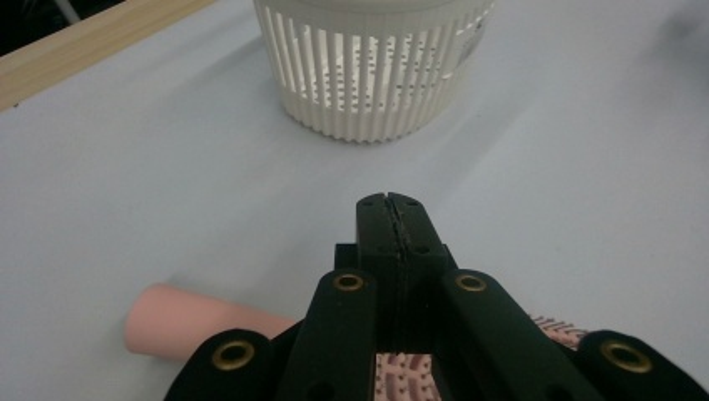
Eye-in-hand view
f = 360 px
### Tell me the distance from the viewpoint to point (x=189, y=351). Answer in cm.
Close to 15.4 cm.

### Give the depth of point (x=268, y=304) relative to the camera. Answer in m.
Roughly 0.185 m.

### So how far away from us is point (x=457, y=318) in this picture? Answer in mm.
Its depth is about 66 mm.

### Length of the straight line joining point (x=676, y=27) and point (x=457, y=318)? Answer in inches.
About 16.0 in apart.

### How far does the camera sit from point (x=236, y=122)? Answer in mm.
About 245 mm.

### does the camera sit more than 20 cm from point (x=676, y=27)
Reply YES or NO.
YES

